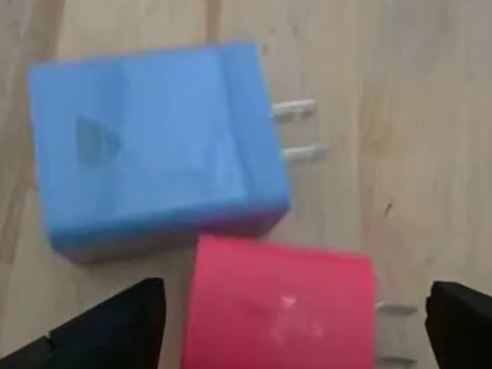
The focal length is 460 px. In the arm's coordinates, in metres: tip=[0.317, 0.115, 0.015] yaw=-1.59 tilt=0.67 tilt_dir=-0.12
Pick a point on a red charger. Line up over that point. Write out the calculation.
Red charger: at (279, 319)
Going straight down, the gripper lands at: (293, 297)
Gap right in the picture: about -0.005 m
Gap up in the picture: about -0.006 m
Picture right, in the arm's axes = (cos(yaw), sin(yaw)) = (cos(-1.59), sin(-1.59)) = (-0.019, -1.000)
Picture up, in the arm's axes = (-sin(yaw), cos(yaw)) = (1.000, -0.019)
Move = gap right * picture right + gap up * picture up = -0.005 * (-0.019, -1.000) + (-0.006) * (1.000, -0.019) = (-0.006, 0.005) m
New position = tip + move = (0.317, 0.115) + (-0.006, 0.005) = (0.311, 0.120) m
Length of the move = sqrt((-0.006)^2 + 0.005^2) = 0.008 m
Lined up already (within 0.02 m)? 0.008 < 0.02, so yes
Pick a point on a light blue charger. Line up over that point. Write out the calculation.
Light blue charger: at (158, 146)
Going straight down, the gripper lands at: (293, 297)
Gap right in the picture: about -0.032 m
Gap up in the picture: about 0.031 m
Picture right, in the arm's axes = (cos(yaw), sin(yaw)) = (cos(-1.59), sin(-1.59)) = (-0.019, -1.000)
Picture up, in the arm's axes = (-sin(yaw), cos(yaw)) = (1.000, -0.019)
Move = gap right * picture right + gap up * picture up = -0.032 * (-0.019, -1.000) + 0.031 * (1.000, -0.019) = (0.032, 0.031) m
New position = tip + move = (0.317, 0.115) + (0.032, 0.031) = (0.349, 0.146) m
Length of the move = sqrt(0.032^2 + 0.031^2) = 0.045 m
Lined up already (within 0.02 m)? 0.045 >= 0.02, so no
